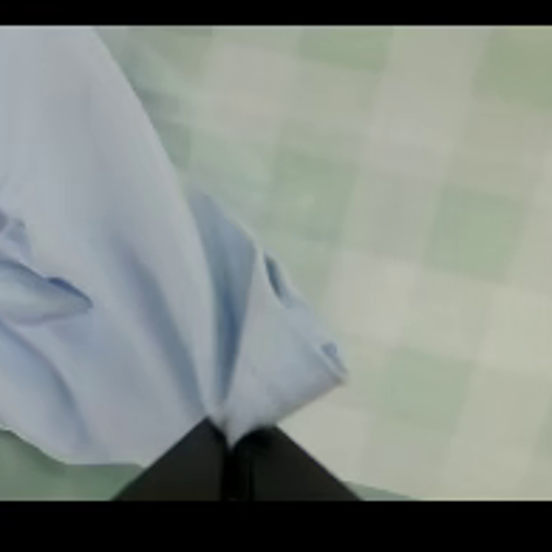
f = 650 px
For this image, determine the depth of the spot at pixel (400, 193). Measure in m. 0.31 metres or so.
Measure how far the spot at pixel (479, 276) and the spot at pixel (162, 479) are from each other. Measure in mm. About 225 millimetres apart.
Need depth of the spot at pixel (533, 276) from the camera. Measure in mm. 318 millimetres, roughly.
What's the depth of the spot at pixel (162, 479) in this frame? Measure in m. The camera is 0.14 metres from the spot at pixel (162, 479).
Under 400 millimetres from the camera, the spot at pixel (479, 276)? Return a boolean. true
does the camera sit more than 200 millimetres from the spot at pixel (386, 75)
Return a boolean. true
